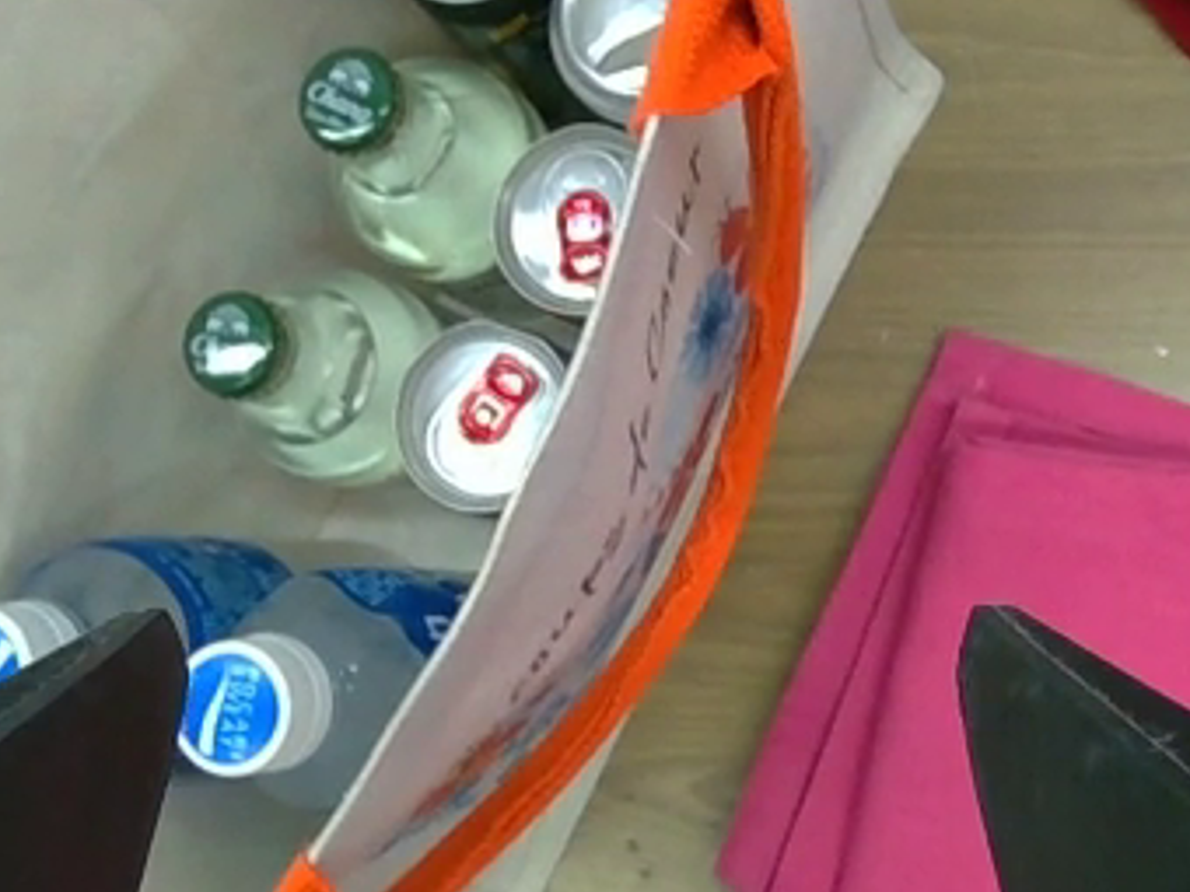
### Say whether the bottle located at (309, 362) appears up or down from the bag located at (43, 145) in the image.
down

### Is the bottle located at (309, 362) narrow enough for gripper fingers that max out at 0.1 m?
Yep

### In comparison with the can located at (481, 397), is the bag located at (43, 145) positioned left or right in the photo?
left

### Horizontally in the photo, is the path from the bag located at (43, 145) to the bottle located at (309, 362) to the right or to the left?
right

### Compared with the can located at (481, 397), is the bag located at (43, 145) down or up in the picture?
up

